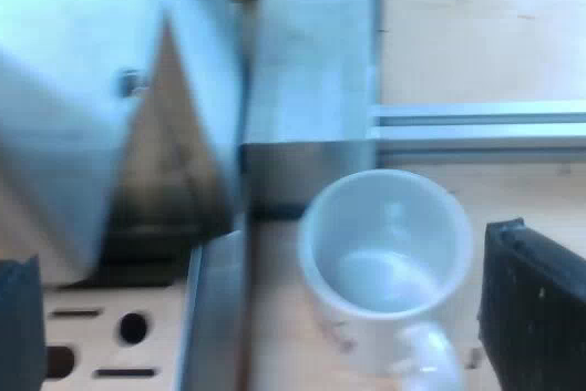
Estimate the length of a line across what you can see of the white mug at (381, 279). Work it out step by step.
Actual span: about 7.4 cm
Edges: (302, 274), (460, 284)
Apparent span = sqrt((460 - 302)^2 + (284 - 274)^2) = 158 px
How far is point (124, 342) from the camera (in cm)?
36.8
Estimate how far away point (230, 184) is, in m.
0.38
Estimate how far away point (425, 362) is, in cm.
31.3
